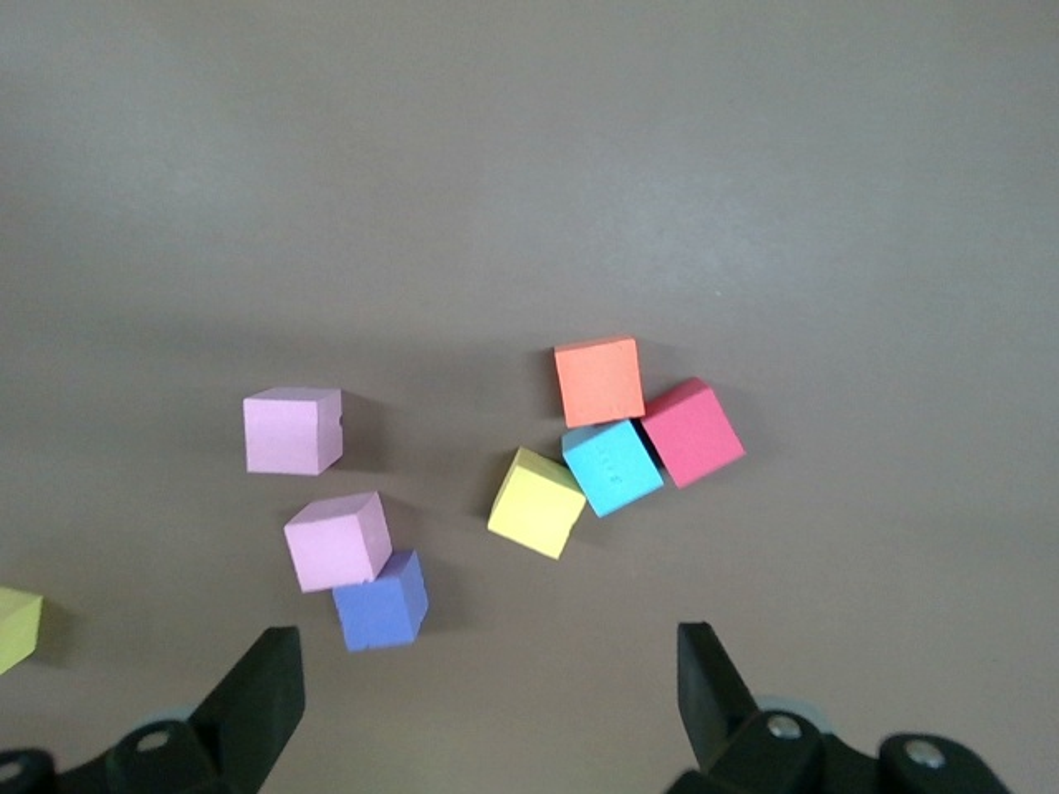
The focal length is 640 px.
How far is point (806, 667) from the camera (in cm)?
58.8
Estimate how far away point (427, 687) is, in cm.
61.0
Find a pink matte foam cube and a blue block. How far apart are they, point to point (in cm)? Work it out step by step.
Pink matte foam cube: at (292, 425), depth ≈ 50.0 cm
Blue block: at (608, 459), depth ≈ 49.9 cm
Difference in the image plane ≈ 24.8 cm
Depth difference = 50.0 - 49.9 = 0.1 cm
Straight-line distance = sqrt(difference in the image plane^2 + depth difference^2) = sqrt(24.8^2 + 0.1^2) = 24.8 cm
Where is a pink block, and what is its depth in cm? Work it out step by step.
Pixel: (340, 546)
Edges: (289, 550), (387, 534)
Size in the image = sqrt((387 - 289)^2 + (550 - 534)^2) = 99 px
Physical size ≈ 8.1 cm
Depth = focal length * physical size / size in the image = 640 * 8.1 / 99 = 52.4 cm
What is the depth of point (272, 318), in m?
0.55
